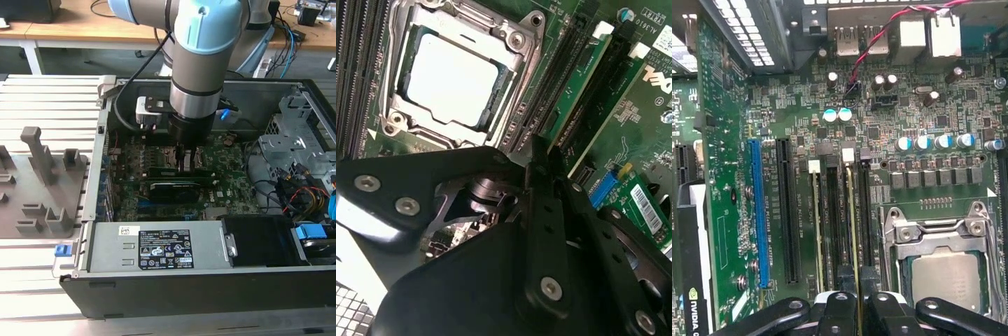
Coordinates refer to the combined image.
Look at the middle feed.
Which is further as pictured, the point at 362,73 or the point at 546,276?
the point at 362,73

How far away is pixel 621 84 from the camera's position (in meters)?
0.130

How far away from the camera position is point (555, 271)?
70 millimetres

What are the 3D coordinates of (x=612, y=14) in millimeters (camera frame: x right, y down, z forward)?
(54, -77, 134)

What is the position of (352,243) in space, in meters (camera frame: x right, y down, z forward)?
(-0.039, 0.019, 0.073)

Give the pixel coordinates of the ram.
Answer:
(580, 84)

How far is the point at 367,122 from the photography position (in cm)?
17.9

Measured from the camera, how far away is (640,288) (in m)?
0.076

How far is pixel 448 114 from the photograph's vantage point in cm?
16.4

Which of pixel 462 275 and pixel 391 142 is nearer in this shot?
pixel 462 275

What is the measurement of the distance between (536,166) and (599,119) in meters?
0.044

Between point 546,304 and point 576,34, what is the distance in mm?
129

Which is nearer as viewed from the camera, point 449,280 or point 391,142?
point 449,280

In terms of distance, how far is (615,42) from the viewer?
0.132m

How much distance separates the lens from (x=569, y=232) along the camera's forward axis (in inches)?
4.15

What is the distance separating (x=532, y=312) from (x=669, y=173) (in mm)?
112

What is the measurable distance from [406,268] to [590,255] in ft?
0.179

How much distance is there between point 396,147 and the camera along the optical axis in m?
0.186
